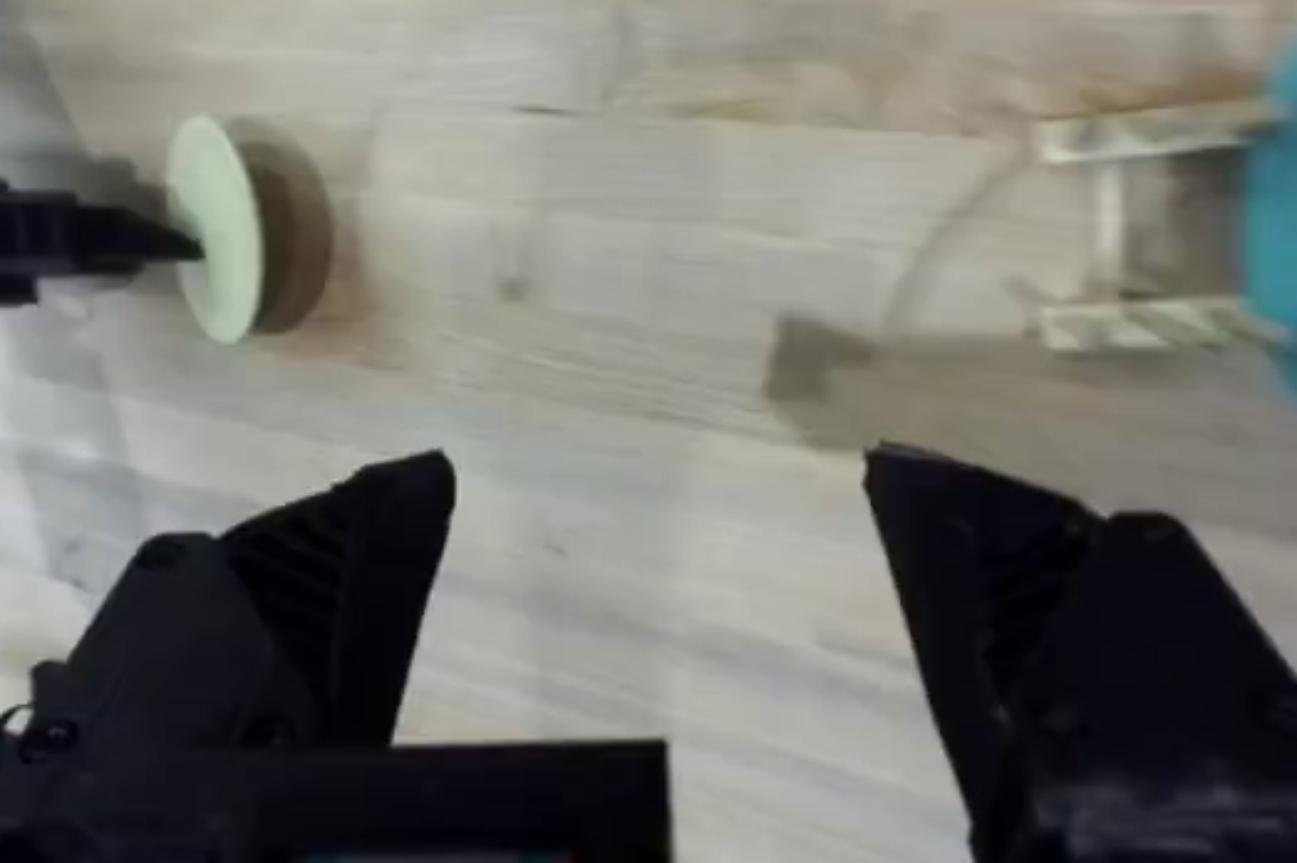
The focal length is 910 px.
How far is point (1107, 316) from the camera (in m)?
0.34
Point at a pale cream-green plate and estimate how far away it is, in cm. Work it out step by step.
Location: (214, 214)
Endpoints: (197, 116), (237, 341)
Span in pixels = √((237 - 197)² + (341 - 116)²) = 229 px
Actual span ≈ 11.5 cm
Distance = focal length · actual span / span in pixels = 910 · 11.5 / 229 = 45.7 cm
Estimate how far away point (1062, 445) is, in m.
0.36
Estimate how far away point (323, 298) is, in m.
0.48
